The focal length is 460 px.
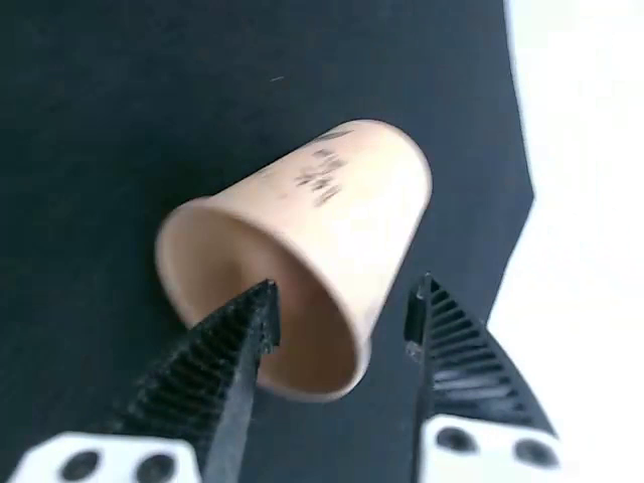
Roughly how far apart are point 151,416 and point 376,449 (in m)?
0.28

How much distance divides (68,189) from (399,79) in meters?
0.20

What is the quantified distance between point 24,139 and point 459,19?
292 mm

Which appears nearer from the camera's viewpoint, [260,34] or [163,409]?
[163,409]

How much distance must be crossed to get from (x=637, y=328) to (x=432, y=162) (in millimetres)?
394

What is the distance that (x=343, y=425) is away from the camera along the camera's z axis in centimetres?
28.5

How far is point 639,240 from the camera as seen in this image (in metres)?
0.52

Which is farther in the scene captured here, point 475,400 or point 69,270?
point 69,270

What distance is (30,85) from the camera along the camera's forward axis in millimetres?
121

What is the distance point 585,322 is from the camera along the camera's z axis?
1.846 ft

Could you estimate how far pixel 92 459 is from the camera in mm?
75

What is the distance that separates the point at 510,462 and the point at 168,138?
134 millimetres

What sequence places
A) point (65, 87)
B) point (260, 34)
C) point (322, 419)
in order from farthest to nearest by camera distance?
1. point (322, 419)
2. point (260, 34)
3. point (65, 87)

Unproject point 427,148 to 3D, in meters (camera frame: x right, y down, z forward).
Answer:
(0.076, -0.059, 0.311)

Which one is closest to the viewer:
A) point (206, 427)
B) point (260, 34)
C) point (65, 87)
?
point (206, 427)

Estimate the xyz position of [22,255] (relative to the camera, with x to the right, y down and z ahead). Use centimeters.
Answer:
(-8.1, 0.5, 12.7)

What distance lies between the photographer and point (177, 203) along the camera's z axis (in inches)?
6.41

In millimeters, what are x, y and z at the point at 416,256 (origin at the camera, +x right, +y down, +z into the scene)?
(72, 15, 327)

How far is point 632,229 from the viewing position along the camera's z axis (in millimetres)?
525

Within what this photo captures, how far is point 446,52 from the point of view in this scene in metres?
0.31

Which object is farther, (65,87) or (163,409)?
(65,87)

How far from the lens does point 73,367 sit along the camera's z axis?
14.4cm

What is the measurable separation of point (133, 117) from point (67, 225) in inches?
1.53
